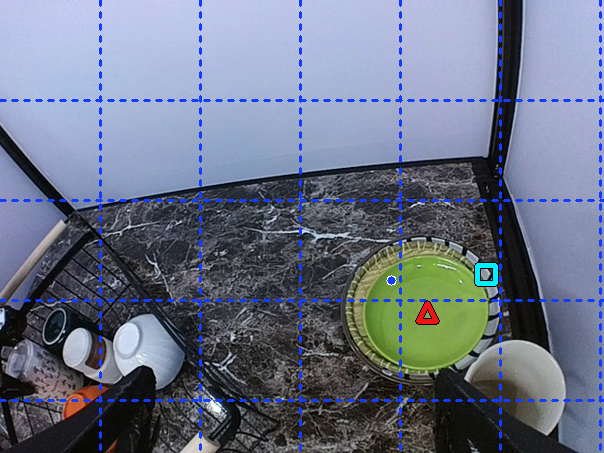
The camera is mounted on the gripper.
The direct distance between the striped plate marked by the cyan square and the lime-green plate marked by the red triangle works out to 4.0 inches.
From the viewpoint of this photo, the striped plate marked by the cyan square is 14.4 inches away.
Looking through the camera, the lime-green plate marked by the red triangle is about 13.9 inches away.
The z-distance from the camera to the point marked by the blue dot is 15.5 inches.
